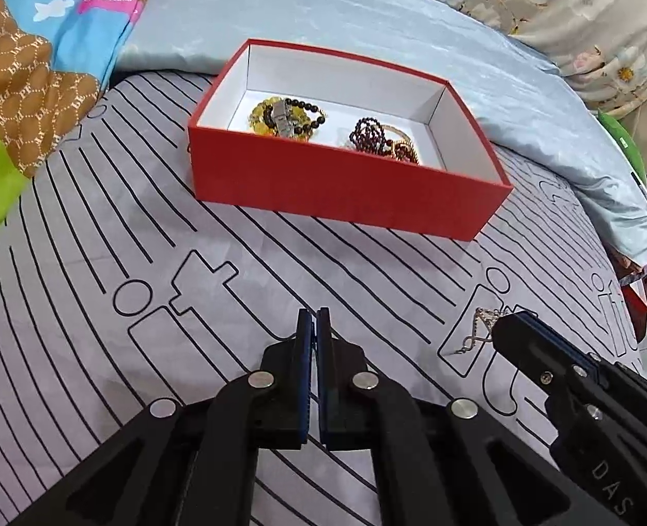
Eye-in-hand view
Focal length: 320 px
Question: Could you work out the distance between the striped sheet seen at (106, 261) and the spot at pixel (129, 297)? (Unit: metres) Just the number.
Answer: 0.034

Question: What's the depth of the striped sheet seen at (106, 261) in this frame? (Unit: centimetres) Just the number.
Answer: 17.5

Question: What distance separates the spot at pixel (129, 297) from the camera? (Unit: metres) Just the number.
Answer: 0.169

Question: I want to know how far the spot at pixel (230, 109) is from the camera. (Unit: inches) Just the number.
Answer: 10.5

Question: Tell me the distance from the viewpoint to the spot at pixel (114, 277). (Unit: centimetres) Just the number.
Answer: 17.1

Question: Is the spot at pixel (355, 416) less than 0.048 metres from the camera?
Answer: no

